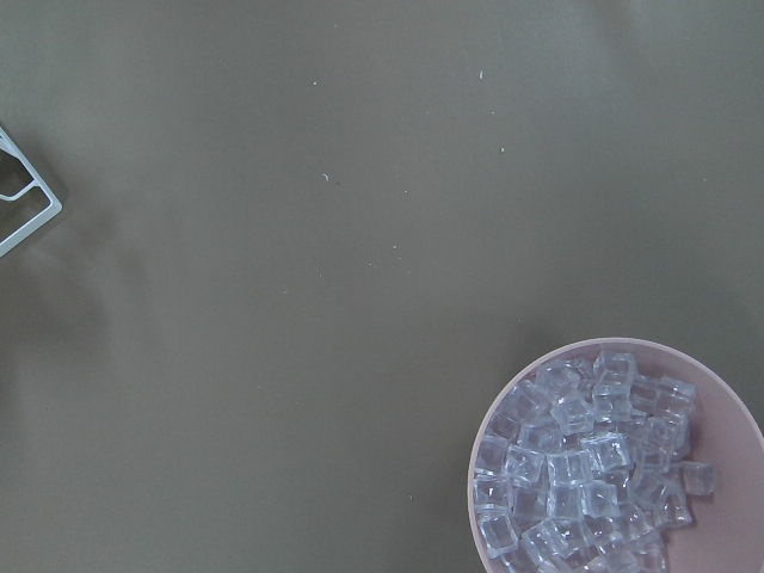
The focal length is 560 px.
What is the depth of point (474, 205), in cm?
47.4
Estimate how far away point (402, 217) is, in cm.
47.1
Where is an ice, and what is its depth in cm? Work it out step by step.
Position in the image: (698, 480)
Edges: (697, 462), (697, 494)
Size in pixels = 494 − 462 = 32 px
Actual size ≈ 2.2 cm
Distance = focal length × actual size / size in pixels = 560 × 2.2 / 32 = 38.5 cm
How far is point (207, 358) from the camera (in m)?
0.454
